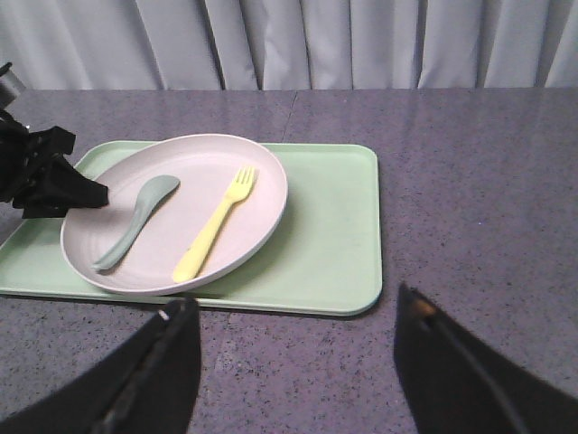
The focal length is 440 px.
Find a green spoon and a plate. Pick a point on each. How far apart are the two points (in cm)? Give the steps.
Green spoon: pixel (157, 187), depth ≈ 51.1 cm
Plate: pixel (205, 162), depth ≈ 53.6 cm
Difference in the image plane ≈ 5.9 cm
Depth difference = 53.6 − 51.1 = 2.5 cm
Straight-line distance = √(difference in the image plane² + depth difference²) = √(5.9² + 2.5²) = 6.4 cm
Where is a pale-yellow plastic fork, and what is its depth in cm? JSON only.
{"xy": [239, 189], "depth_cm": 50.2}
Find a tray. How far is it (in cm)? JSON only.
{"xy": [318, 267], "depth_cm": 40.8}
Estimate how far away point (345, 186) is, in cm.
50.2
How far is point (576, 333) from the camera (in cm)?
34.1
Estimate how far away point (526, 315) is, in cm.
35.7
